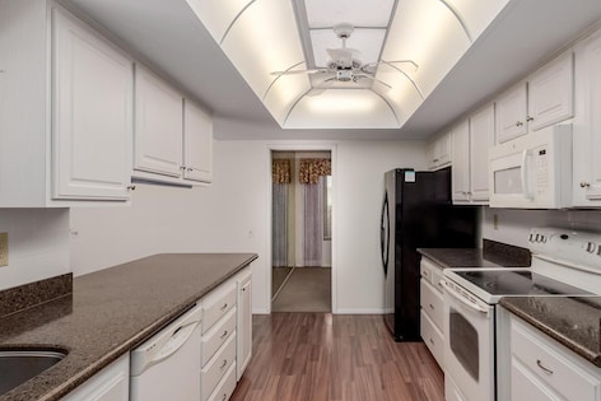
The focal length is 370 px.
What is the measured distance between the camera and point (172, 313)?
1.58 metres

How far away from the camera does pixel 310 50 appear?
280 centimetres

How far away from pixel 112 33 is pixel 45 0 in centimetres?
36

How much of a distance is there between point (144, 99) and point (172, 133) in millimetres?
368

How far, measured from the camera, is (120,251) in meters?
2.78

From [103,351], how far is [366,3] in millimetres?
2119

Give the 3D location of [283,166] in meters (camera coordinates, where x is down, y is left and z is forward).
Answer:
(-0.73, 0.32, 7.78)

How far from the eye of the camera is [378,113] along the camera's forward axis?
382 cm

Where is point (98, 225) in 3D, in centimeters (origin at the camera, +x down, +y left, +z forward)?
(16, 129, 251)

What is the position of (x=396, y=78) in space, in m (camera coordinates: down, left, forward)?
(-1.12, -0.89, 3.27)

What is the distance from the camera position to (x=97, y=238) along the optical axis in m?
2.50

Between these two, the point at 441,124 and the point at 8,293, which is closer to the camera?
the point at 8,293

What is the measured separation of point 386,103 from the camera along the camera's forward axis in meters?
3.80

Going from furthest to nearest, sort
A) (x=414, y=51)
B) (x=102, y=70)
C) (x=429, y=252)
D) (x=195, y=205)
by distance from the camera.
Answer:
(x=195, y=205), (x=429, y=252), (x=414, y=51), (x=102, y=70)

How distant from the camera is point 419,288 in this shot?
349 centimetres

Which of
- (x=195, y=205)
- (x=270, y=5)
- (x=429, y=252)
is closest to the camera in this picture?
(x=270, y=5)

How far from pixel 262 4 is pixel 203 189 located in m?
2.71

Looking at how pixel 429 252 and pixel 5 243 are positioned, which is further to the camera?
pixel 429 252

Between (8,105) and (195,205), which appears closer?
(8,105)

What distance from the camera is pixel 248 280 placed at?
2.96 metres

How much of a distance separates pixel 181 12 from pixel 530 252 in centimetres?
251

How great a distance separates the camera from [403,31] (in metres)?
2.46

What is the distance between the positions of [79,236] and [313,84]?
2388 mm
